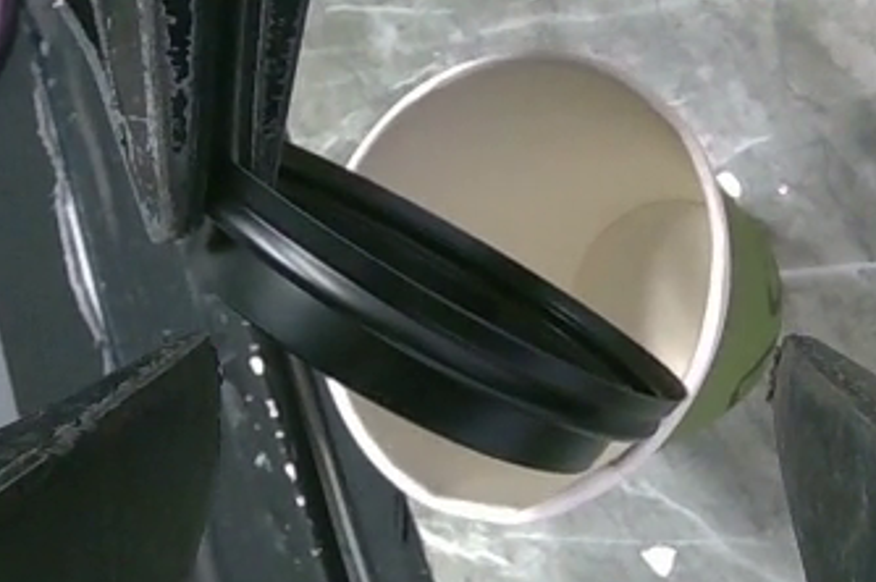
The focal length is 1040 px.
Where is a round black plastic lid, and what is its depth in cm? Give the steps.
Position in the image: (371, 289)
Edge pixels: (213, 200), (632, 439)
Span in pixels = sqrt((632 - 213)^2 + (439 - 200)^2) = 482 px
True span ≈ 6.8 cm
Distance from the camera = focal length * true span / span in pixels = 1040 * 6.8 / 482 = 14.7 cm
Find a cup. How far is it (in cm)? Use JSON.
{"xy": [504, 114], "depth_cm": 21.7}
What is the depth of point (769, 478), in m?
0.28
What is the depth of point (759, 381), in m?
0.28
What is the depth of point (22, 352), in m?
0.41
